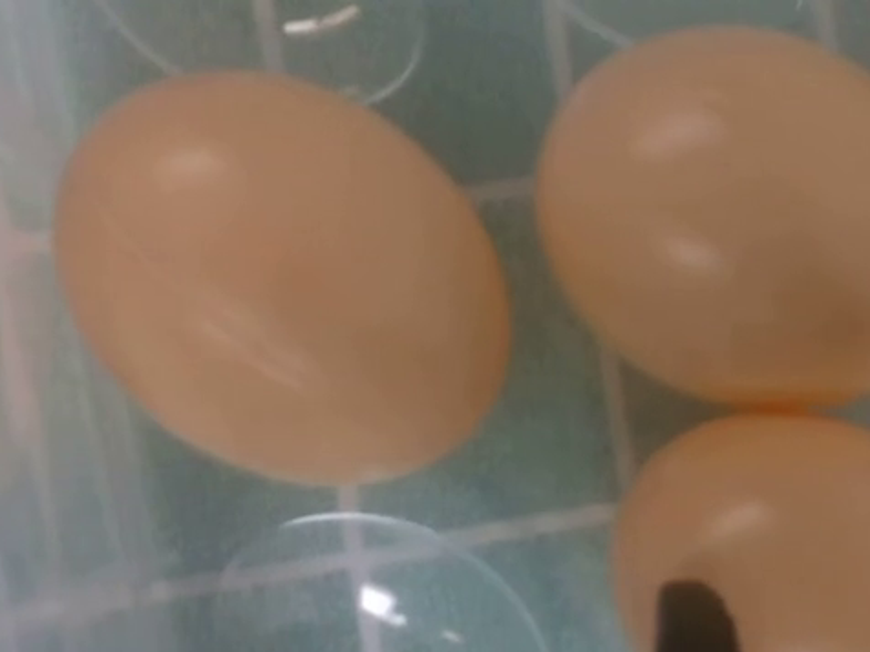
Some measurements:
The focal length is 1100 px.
1. I'm curious how wide the smooth orange-tan egg at (282, 274) is.
about 2.1 in
